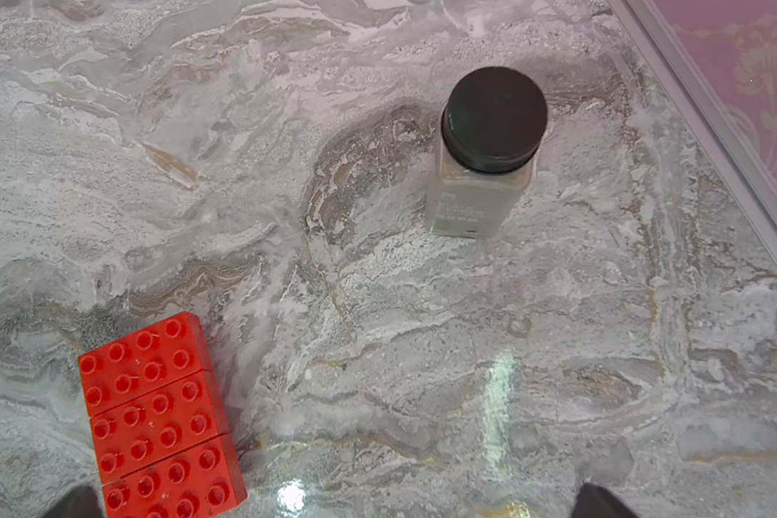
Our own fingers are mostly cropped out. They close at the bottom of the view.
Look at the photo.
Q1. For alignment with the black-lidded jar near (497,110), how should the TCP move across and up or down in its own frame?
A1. right by 6.8 cm, up by 4.1 cm

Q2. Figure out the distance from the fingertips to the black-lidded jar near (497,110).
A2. 16.5 cm

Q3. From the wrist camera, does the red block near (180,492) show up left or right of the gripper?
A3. left

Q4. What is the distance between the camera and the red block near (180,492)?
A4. 24.0 cm

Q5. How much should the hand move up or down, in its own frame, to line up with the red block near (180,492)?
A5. down by 12.4 cm

